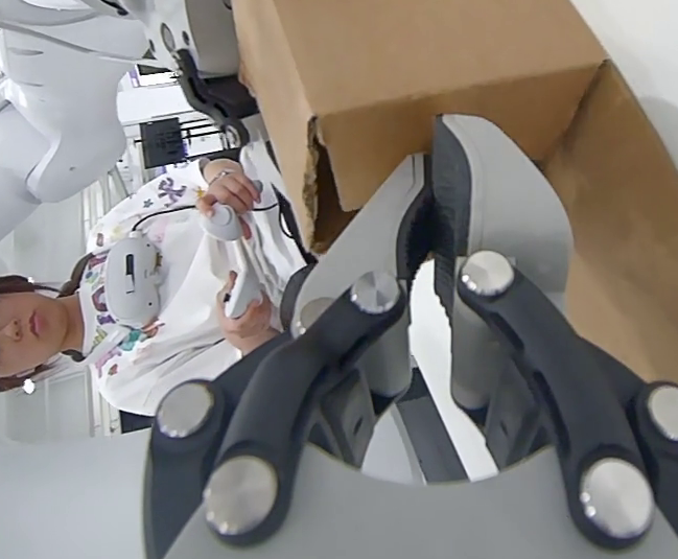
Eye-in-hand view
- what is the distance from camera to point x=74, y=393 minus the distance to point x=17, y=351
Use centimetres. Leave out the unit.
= 359.5
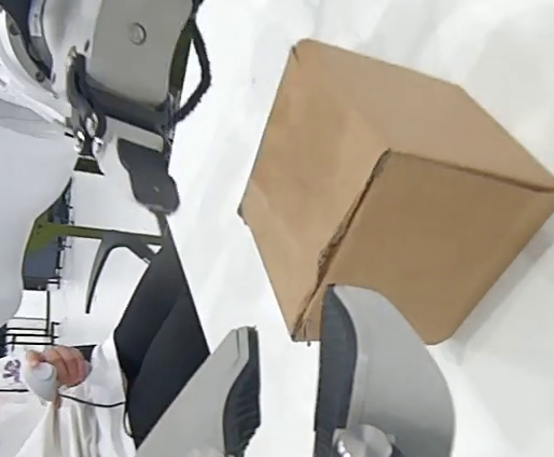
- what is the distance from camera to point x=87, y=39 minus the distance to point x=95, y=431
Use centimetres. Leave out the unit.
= -61.7
